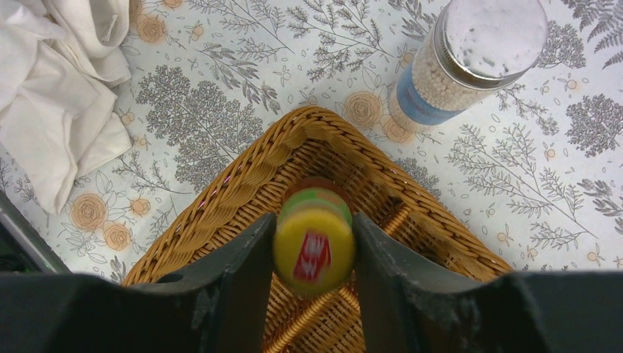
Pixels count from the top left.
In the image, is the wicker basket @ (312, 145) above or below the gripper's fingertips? above
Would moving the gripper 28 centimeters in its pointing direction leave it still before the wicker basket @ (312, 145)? no
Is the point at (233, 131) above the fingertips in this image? yes
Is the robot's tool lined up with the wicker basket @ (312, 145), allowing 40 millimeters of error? no
